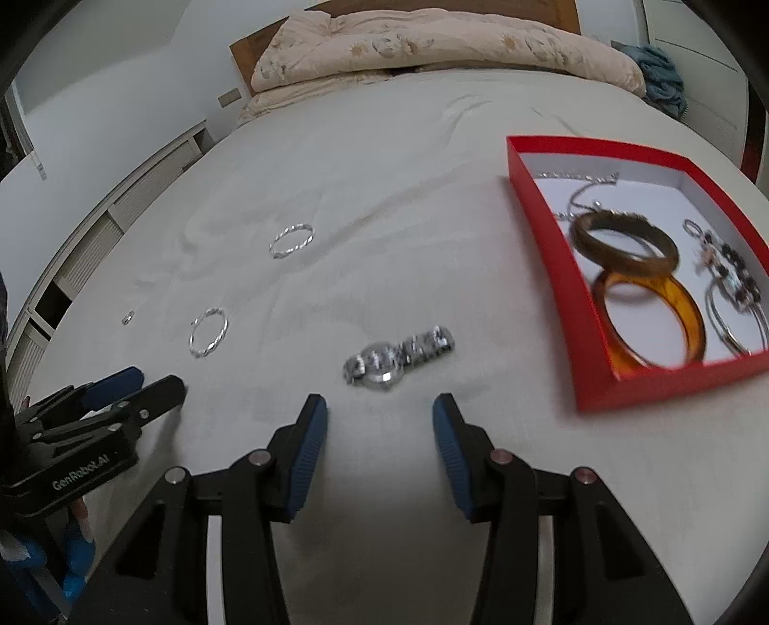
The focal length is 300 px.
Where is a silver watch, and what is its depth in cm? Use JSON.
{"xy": [380, 365], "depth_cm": 13.5}
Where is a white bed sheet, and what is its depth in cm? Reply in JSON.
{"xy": [396, 170], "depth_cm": 25.6}
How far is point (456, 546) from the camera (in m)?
0.082
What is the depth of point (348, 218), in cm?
22.0
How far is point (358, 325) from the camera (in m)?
0.154
